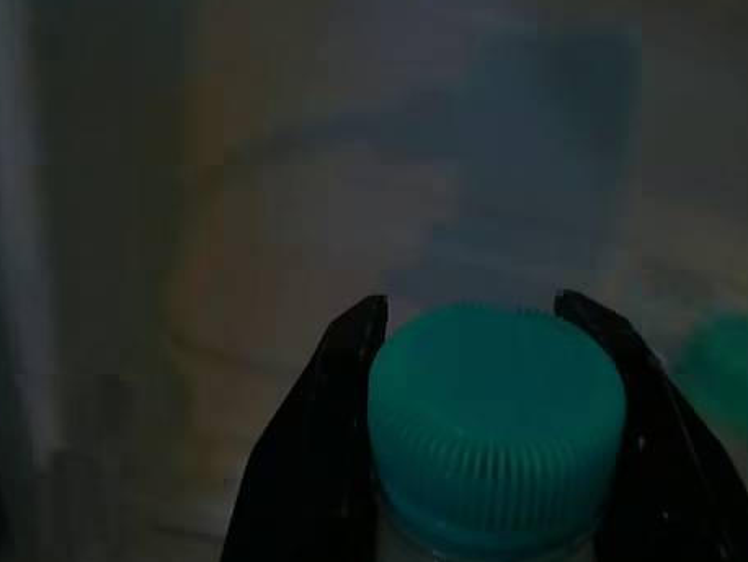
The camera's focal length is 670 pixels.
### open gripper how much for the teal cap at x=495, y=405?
About 2.6 cm.

